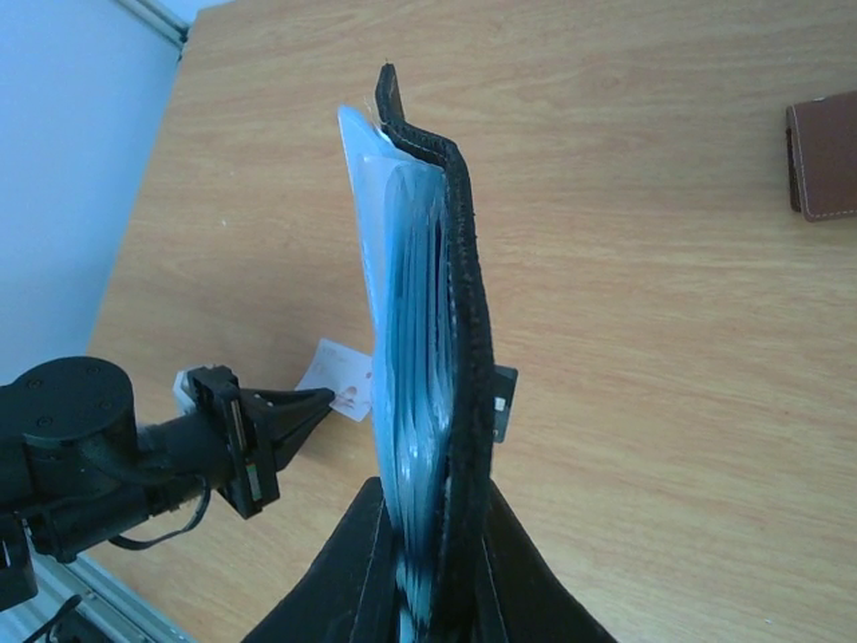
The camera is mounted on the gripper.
Operator: Which side of the photo is the dark brown wallet not on, right or left?
A) left B) right
Robot: A
Operator: Nudging the dark brown wallet so it sits nearer the image's vertical centre line means moving it which way, left or right?
A) right B) left
Robot: B
